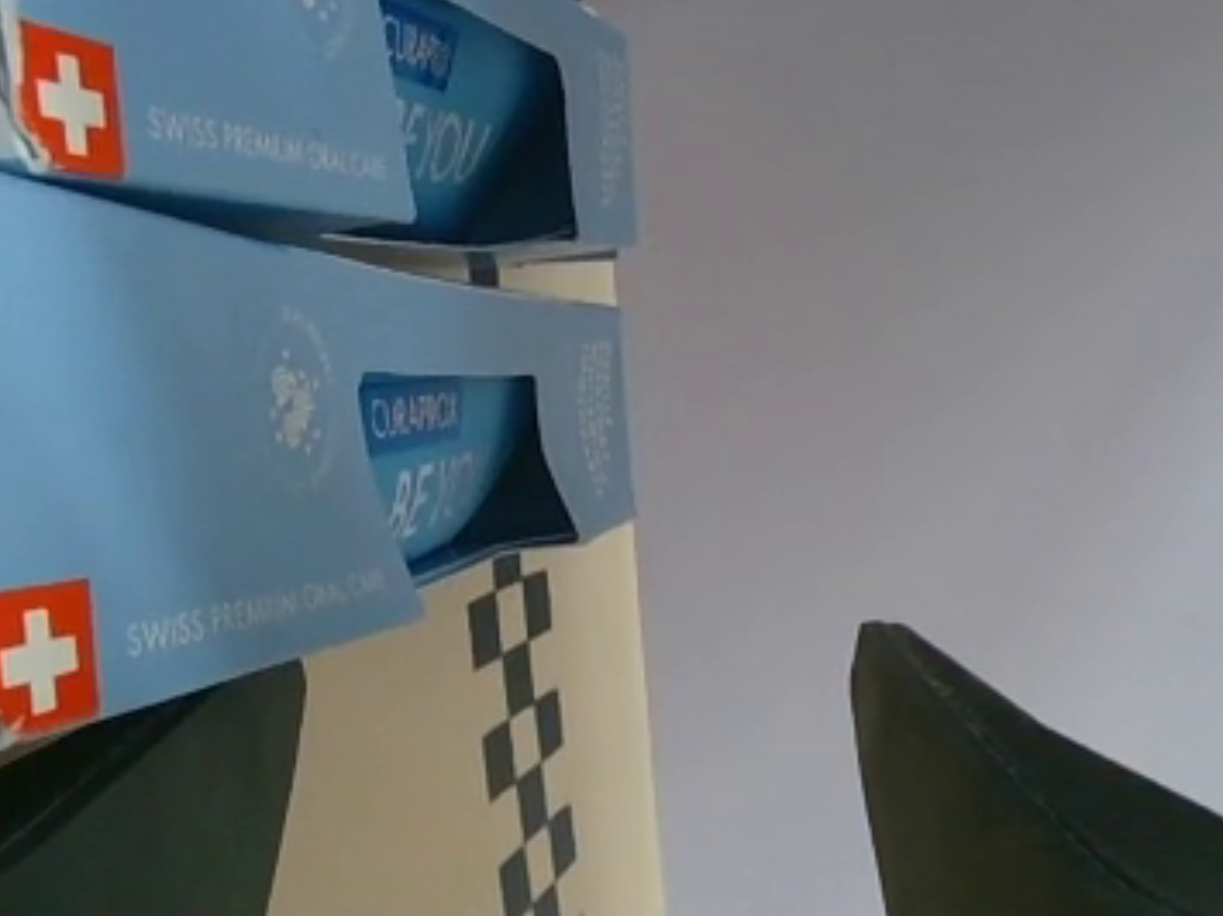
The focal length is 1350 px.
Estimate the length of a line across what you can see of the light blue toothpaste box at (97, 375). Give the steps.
True size ~ 3.6 cm
Endpoints: (80, 196), (130, 706)
Size in pixels = sqrt((130 - 80)**2 + (706 - 196)**2) = 512 px
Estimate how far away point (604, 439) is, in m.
0.221
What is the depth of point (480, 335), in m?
0.166
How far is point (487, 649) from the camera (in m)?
0.248
